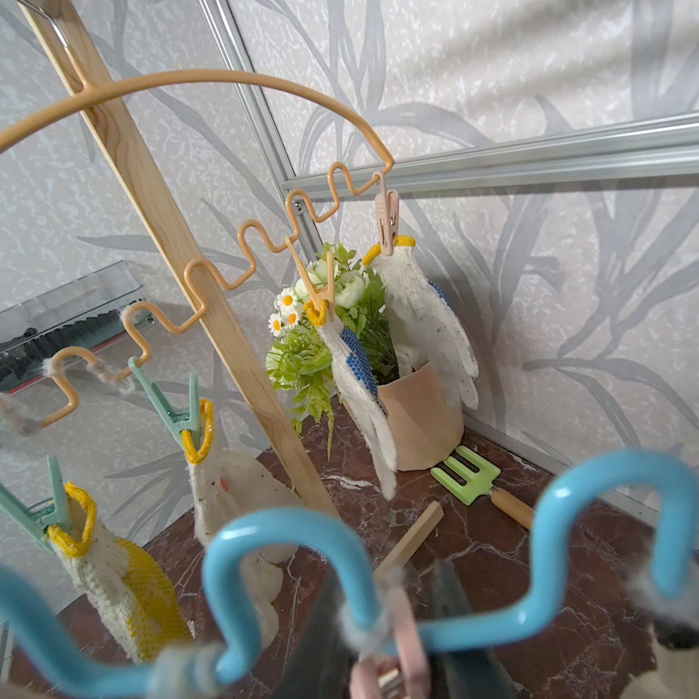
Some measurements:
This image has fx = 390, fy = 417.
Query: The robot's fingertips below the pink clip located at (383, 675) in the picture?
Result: no
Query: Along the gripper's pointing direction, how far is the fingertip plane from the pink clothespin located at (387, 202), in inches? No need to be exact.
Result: 13 in
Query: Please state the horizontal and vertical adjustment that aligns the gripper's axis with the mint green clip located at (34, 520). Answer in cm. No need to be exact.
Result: left: 22 cm, down: 10 cm
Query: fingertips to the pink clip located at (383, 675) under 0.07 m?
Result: yes
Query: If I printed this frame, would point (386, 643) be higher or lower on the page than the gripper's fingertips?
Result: lower
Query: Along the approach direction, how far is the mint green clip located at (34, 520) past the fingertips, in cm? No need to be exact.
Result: 11 cm
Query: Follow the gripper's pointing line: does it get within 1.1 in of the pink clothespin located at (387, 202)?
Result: no
